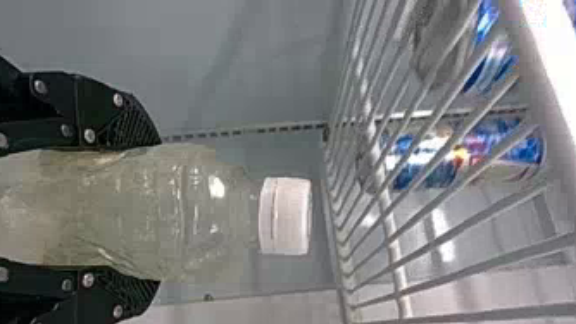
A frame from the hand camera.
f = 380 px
Operator: How long do you think the white cap is, in meters? Just the number.
Robot: 0.029
Operator: Determine the physical width of the white cap. Give it in meters. Just the number.
Robot: 0.019
